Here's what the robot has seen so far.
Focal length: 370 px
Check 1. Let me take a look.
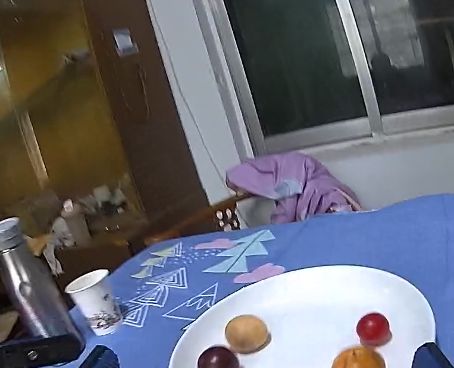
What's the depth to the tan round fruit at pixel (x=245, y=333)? The camera sees the tan round fruit at pixel (x=245, y=333) at a depth of 0.35 m.
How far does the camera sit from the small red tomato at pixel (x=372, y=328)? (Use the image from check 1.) The distance from the camera to the small red tomato at pixel (x=372, y=328) comes out to 0.29 m.
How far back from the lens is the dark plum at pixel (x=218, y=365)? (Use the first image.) The picture puts the dark plum at pixel (x=218, y=365) at a depth of 0.30 m.
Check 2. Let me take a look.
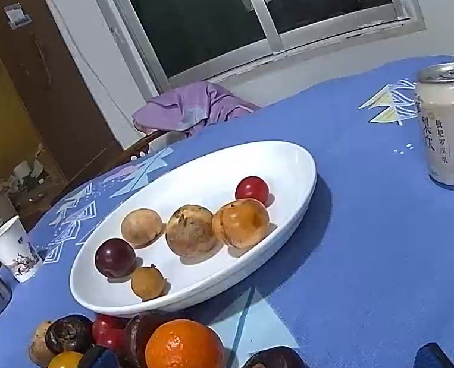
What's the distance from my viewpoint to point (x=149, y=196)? The range from the camera to point (x=149, y=196) is 0.45 m.
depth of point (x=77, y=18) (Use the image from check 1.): Relative to the camera, point (x=77, y=18) sits at a depth of 1.26 m.
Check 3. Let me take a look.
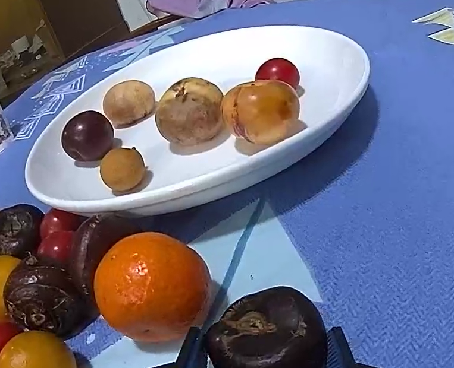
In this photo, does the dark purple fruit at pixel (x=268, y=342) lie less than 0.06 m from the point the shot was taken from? no
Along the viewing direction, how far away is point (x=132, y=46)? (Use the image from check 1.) In camera coordinates, point (x=132, y=46) has a depth of 1.43 m.
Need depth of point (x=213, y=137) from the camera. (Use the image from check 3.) The picture puts point (x=213, y=137) at a depth of 0.24 m.
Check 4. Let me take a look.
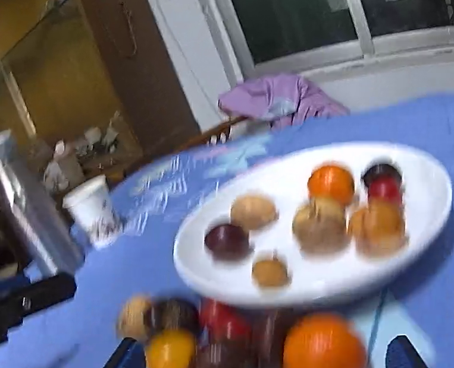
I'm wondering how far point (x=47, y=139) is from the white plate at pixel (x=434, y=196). The Euclidean distance from the white plate at pixel (x=434, y=196) to point (x=47, y=139) measures 1.75 m.
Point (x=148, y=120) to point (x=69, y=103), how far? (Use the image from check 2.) Measured in 3D, the distance from point (x=148, y=120) to point (x=69, y=103) is 0.41 m.
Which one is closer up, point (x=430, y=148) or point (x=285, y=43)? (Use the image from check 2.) Comparing point (x=430, y=148) with point (x=285, y=43), the nearer to the camera is point (x=430, y=148).
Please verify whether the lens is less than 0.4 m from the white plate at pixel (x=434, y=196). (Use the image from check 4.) yes
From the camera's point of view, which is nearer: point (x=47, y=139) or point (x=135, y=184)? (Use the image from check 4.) Between point (x=47, y=139) and point (x=135, y=184), the one more in the foreground is point (x=135, y=184).
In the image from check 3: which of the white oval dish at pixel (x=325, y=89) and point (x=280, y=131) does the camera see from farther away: Comparing the white oval dish at pixel (x=325, y=89) with point (x=280, y=131), the object at greater depth is the white oval dish at pixel (x=325, y=89).
